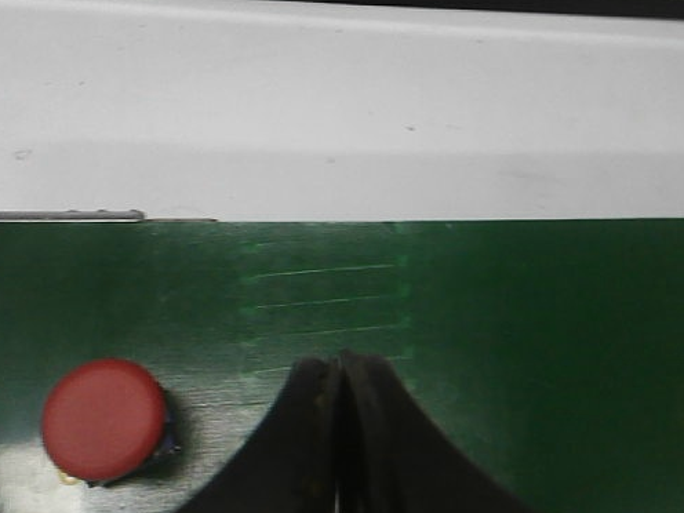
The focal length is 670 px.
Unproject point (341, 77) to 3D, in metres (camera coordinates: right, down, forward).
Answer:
(0.000, -0.114, 0.431)

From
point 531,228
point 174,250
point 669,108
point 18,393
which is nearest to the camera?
point 18,393

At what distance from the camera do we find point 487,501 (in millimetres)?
73

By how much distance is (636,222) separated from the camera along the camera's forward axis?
1.125 feet

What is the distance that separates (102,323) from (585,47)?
36.0 cm

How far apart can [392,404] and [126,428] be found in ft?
0.543

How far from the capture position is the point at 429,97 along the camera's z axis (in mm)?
435

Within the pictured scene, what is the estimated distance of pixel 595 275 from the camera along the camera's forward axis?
1.089 feet

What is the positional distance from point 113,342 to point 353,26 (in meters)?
0.264

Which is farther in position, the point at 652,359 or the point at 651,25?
the point at 651,25

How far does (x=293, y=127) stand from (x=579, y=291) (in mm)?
195

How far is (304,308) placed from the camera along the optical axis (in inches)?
12.24

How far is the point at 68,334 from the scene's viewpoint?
0.295 m

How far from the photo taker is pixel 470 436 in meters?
0.302

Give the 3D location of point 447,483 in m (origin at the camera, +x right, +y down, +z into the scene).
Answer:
(0.012, 0.026, 0.077)

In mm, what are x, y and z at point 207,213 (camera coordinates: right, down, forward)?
(-78, -25, 391)

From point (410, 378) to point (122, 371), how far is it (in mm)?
127

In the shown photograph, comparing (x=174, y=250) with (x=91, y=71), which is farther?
(x=91, y=71)

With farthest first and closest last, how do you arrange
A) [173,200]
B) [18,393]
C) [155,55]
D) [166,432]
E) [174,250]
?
1. [155,55]
2. [173,200]
3. [174,250]
4. [18,393]
5. [166,432]

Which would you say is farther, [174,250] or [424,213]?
[424,213]

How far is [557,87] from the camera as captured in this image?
449 millimetres

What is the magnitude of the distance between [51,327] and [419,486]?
0.257 metres

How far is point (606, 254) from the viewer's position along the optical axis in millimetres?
336
